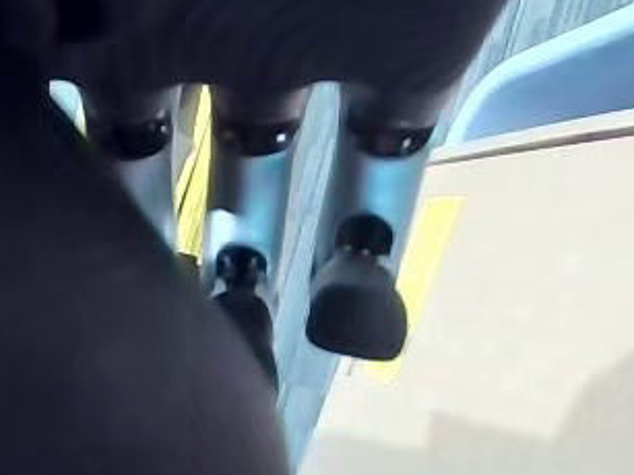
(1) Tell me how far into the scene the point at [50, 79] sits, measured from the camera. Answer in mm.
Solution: 70
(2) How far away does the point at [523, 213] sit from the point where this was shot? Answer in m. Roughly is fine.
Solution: 0.37
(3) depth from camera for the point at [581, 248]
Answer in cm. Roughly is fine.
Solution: 33
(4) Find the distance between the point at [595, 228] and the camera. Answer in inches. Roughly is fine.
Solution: 13
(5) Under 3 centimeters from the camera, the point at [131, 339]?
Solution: no
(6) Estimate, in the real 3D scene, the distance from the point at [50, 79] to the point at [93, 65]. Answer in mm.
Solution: 8
